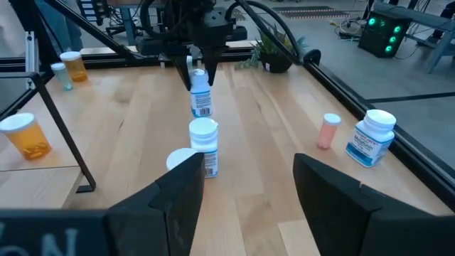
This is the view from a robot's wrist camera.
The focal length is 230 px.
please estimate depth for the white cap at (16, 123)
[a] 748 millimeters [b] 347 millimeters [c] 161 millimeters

[b] 347 millimeters

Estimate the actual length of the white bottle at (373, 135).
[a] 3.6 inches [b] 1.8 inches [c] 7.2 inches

[a] 3.6 inches

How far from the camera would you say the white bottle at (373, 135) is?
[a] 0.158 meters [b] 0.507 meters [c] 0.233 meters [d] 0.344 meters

[d] 0.344 meters

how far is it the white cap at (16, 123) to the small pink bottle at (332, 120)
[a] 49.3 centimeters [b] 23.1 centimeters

[a] 49.3 centimeters

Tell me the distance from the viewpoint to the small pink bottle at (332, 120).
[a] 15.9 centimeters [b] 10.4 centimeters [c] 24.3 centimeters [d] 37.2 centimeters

[d] 37.2 centimeters

